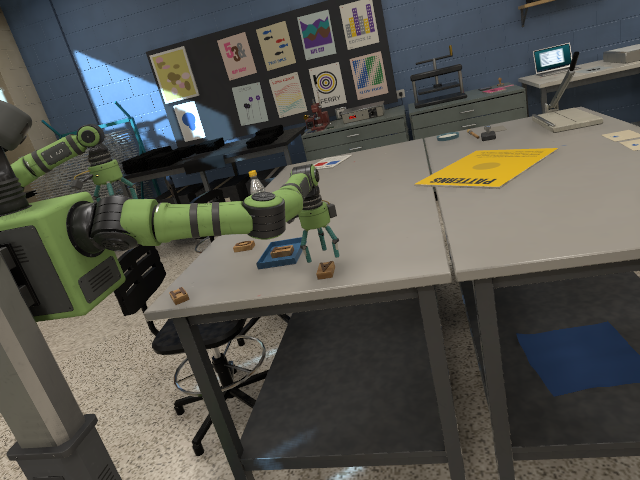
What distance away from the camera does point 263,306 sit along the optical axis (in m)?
1.31

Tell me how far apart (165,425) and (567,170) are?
2139mm

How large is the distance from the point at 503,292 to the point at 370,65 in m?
3.34

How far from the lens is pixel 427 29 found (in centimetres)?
465.4

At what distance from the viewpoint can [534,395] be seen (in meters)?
1.60

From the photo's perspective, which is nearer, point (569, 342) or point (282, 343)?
point (569, 342)

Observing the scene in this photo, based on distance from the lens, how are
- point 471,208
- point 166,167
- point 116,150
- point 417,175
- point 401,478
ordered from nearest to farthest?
point 471,208 < point 401,478 < point 417,175 < point 166,167 < point 116,150

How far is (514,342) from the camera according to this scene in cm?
188.4

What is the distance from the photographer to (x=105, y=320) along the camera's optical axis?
371.1 centimetres

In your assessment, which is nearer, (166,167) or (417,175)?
(417,175)

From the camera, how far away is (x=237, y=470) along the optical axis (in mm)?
1656

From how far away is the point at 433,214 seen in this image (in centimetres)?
158.8

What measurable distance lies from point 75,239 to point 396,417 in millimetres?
1220

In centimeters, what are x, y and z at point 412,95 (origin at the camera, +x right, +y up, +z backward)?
(97.7, 152.6, -491.3)

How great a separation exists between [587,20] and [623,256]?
4336mm

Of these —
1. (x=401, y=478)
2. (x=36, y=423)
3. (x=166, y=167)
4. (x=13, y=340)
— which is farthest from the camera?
(x=166, y=167)

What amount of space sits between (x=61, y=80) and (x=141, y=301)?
4.61 meters

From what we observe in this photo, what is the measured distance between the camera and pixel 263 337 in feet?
9.50

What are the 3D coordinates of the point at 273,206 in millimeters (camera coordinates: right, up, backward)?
(-97, 70, -971)

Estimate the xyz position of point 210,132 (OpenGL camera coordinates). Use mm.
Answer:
(-1272, 1249, -5403)

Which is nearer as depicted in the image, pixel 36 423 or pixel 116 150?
pixel 36 423

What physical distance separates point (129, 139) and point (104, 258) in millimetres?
4808

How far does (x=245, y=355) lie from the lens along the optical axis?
9.026 ft
